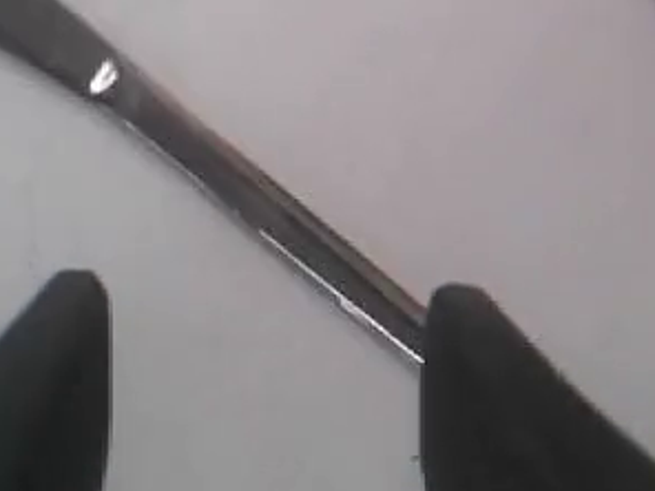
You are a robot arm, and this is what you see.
From the camera's viewpoint, the closer of pixel (211, 204) and pixel (587, 268) is pixel (211, 204).
From the lens, pixel (352, 151) is about 22.6 centimeters away.
The depth at pixel (290, 293) is 22.2 centimeters.
Looking through the camera, pixel (450, 47) is about 23.5 centimeters away.
Relative to the camera, pixel (290, 481) sits at a depth of 22.6 centimeters.
The distance between the camera and pixel (503, 100) comes out to 24.3 centimeters.
